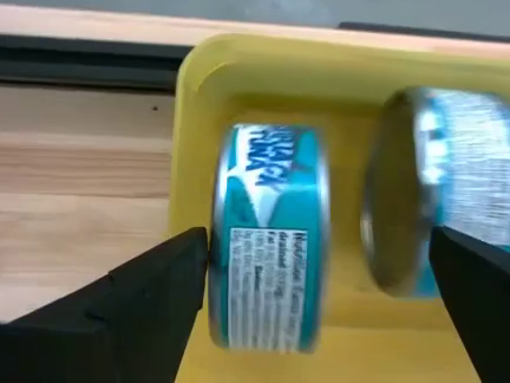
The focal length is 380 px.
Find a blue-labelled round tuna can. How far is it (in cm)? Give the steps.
Position in the image: (265, 239)
Opposite edges: (263, 350), (274, 125)
Apparent size = sqrt((274 - 263)^2 + (350 - 125)^2) = 225 px
True size: about 7.0 cm
Depth = focal length * true size / apparent size = 380 * 7.0 / 225 = 11.8 cm
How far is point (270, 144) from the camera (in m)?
0.119
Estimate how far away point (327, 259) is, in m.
0.112
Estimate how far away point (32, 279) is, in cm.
18.0
